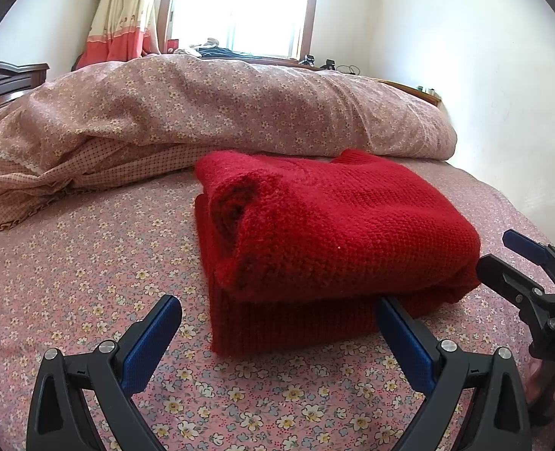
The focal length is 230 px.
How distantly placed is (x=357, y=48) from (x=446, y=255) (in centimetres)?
290.4

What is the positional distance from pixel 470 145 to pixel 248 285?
1929 millimetres

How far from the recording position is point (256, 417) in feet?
0.311

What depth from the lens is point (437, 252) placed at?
107mm

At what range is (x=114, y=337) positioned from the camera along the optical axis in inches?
4.59

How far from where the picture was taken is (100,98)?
209 millimetres

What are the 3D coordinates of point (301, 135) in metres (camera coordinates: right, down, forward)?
(0.039, -0.145, 0.358)

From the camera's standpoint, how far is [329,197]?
5.13 inches

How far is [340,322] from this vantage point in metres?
0.124

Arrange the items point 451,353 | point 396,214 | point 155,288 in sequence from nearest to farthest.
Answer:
point 451,353 → point 396,214 → point 155,288

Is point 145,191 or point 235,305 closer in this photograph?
point 235,305

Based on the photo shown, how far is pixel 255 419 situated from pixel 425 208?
0.168 meters

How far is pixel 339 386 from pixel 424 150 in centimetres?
60.8

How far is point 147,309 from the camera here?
5.58 inches

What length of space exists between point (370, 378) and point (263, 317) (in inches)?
3.28

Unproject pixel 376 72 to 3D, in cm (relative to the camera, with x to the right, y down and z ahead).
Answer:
(109.7, -170.7, 201.1)

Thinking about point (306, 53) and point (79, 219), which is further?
point (306, 53)

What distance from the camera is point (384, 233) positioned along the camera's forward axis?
0.328ft

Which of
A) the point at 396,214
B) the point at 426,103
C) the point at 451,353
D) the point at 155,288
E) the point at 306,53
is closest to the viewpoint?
the point at 451,353

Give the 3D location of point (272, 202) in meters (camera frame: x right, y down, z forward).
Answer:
(-0.002, -0.008, 0.086)

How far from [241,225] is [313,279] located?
0.034 meters

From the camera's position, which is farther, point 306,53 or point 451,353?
point 306,53

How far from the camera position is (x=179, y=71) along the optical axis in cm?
24.3
